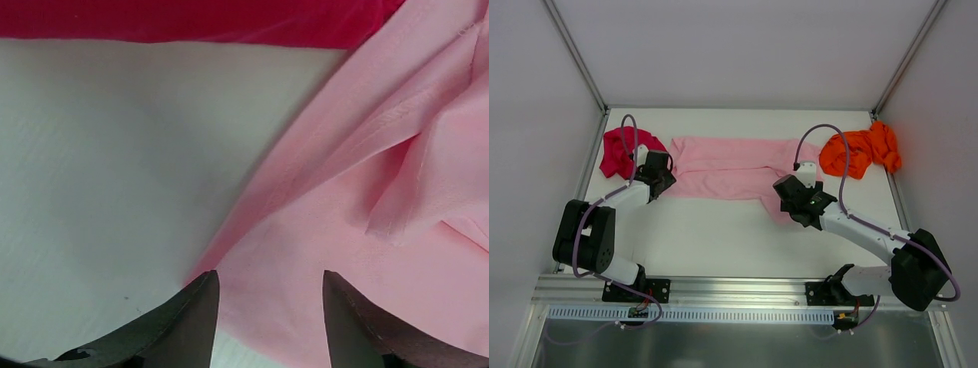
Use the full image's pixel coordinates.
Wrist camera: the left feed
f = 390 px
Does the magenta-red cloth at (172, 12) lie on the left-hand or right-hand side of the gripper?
To reach the magenta-red cloth at (172, 12), the hand has to go left.
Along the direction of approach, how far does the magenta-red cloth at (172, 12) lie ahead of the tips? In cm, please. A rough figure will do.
The along-axis distance from the fingertips to the magenta-red cloth at (172, 12) works out to 6 cm.
